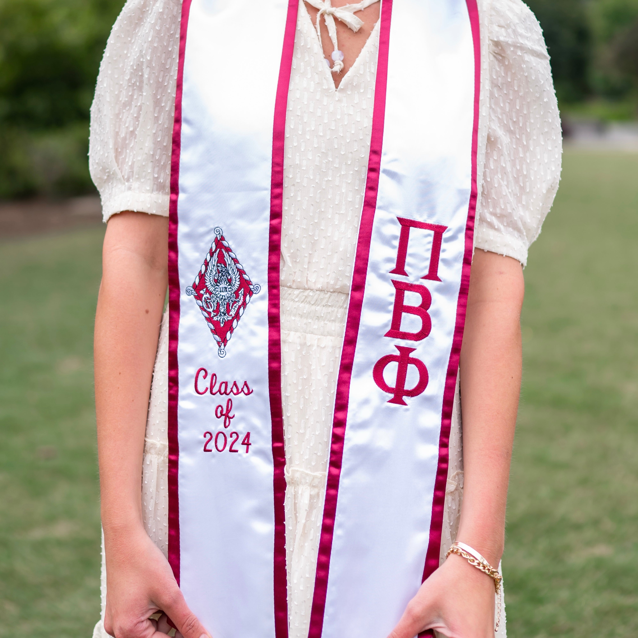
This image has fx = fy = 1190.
the embroidered fraternity crest at <222, 290> depth: 1.23 m
the gold chain bracelet at <484, 568> depth: 1.13 m
pixel <459, 350> depth: 1.20 m
pixel <498, 102> depth: 1.23 m
pixel <398, 11> depth: 1.21 m
pixel <329, 225> depth: 1.20 m
